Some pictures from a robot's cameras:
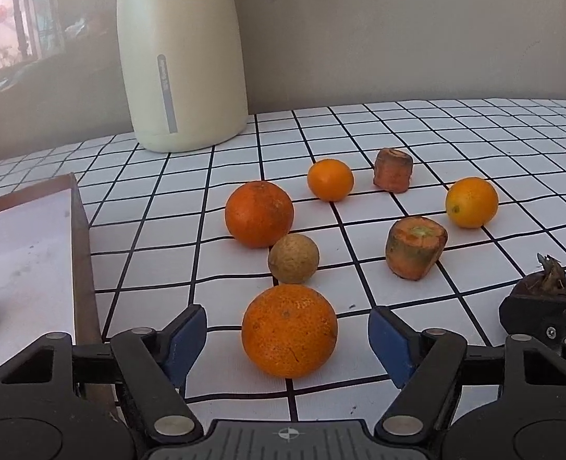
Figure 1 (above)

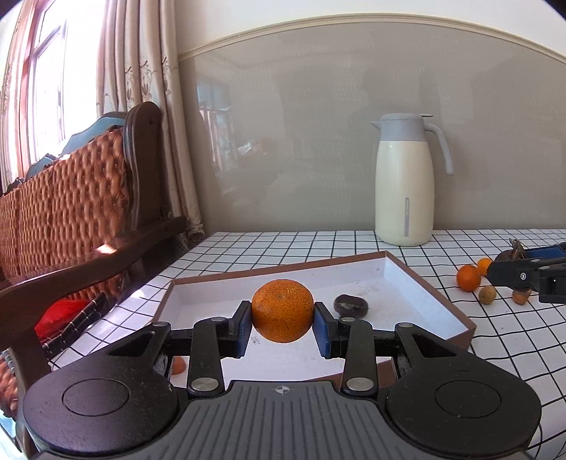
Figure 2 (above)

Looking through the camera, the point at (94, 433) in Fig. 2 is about 3.4cm away.
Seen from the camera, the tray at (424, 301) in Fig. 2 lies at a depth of 29.2cm.
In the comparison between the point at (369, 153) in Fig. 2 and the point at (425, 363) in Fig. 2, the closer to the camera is the point at (425, 363) in Fig. 2.
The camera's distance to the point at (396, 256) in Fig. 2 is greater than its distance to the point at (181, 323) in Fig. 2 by 14.6cm.
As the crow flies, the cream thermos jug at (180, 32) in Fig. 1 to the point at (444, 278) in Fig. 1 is 31.1cm.
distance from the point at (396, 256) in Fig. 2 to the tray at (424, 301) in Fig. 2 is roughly 19.9cm
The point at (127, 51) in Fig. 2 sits 54.9cm from the camera.
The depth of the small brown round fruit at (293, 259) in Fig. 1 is 19.9cm.
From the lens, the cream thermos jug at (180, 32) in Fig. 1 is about 32.7cm away.
